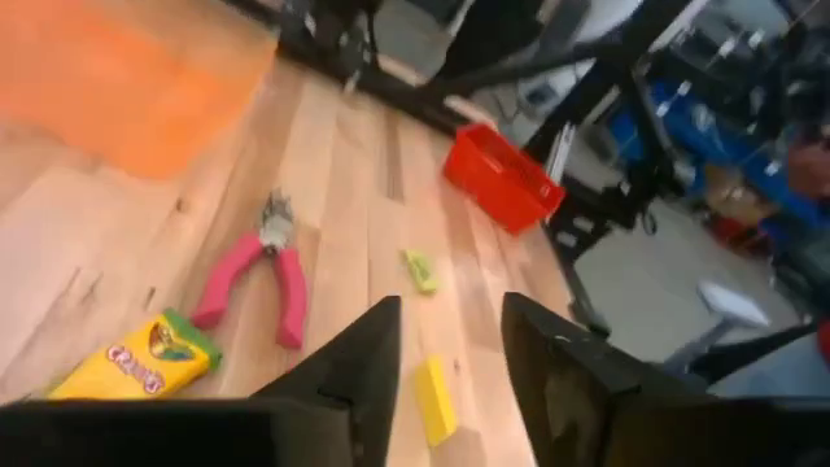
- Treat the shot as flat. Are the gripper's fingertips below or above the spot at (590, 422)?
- above
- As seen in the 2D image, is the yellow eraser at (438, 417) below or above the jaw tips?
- below
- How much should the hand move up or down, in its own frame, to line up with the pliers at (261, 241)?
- down by 1.9 inches
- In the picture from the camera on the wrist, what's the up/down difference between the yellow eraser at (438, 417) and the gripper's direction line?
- down by 5.7 inches
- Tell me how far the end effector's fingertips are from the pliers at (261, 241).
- 8.7 inches
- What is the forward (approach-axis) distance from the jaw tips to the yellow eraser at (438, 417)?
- 4.6 inches
